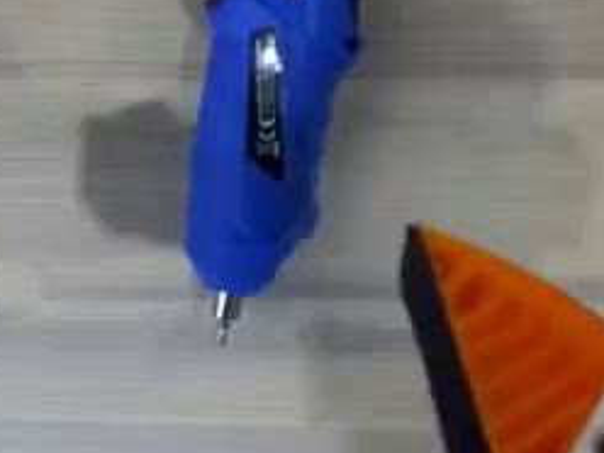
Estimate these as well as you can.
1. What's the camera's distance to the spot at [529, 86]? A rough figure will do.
Looking through the camera, the spot at [529, 86] is about 35 cm away.
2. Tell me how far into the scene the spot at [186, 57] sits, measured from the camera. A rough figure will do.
From the look of it, the spot at [186, 57] is 33 cm from the camera.
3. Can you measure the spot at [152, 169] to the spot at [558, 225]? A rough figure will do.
The Euclidean distance from the spot at [152, 169] to the spot at [558, 225] measures 16 cm.
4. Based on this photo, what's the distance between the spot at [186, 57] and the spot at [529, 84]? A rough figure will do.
The straight-line distance between the spot at [186, 57] and the spot at [529, 84] is 13 cm.
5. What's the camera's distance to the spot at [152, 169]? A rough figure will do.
The camera is separated from the spot at [152, 169] by 35 cm.
